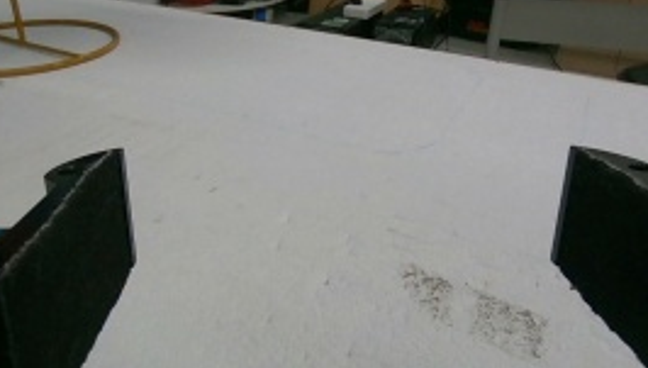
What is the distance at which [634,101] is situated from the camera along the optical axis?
37.1 cm

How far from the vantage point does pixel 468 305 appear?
0.192 meters

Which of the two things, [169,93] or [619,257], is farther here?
[169,93]

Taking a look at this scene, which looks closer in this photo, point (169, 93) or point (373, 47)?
point (169, 93)

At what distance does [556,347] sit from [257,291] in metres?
0.100

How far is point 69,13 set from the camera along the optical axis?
1.766ft

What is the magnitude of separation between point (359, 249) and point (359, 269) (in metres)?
0.012

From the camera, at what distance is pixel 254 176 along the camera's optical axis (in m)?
0.261

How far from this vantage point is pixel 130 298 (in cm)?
18.4

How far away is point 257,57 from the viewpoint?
0.426 meters

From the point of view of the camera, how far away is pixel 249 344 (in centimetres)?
17.1

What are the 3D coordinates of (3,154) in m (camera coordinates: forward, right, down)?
(0.269, -0.171, -0.015)

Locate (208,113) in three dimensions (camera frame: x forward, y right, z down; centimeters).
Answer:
(32.6, -7.3, -4.4)

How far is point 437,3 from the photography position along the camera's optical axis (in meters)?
2.729

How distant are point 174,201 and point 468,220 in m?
0.132

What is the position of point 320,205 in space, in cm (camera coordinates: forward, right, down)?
(24.1, -0.2, 1.0)

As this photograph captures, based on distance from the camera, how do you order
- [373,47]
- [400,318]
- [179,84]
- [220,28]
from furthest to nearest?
[220,28]
[373,47]
[179,84]
[400,318]

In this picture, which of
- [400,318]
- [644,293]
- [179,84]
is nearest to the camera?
[644,293]

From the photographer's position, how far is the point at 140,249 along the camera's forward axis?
0.681ft

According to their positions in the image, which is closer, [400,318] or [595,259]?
[595,259]

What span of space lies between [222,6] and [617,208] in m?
3.019

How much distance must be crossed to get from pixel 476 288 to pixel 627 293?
11.3cm

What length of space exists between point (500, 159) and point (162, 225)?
17.8 cm
